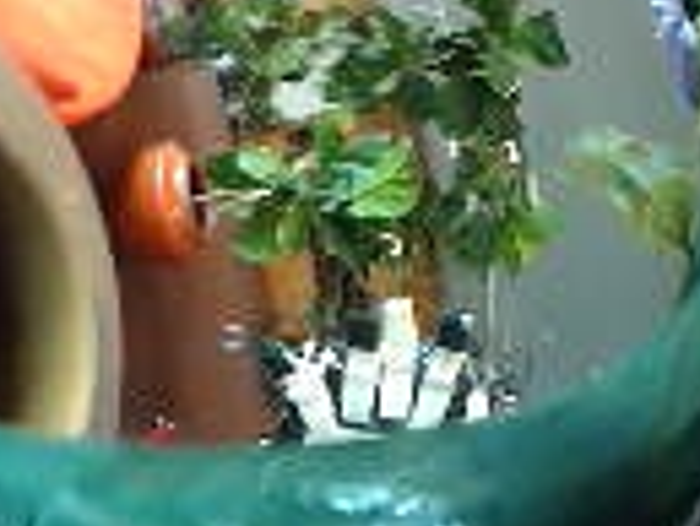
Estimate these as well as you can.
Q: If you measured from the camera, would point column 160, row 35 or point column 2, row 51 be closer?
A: point column 2, row 51
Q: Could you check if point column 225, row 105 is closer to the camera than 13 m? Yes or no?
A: yes
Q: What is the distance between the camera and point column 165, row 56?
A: 2.66 m
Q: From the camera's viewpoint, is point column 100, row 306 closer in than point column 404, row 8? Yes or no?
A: yes
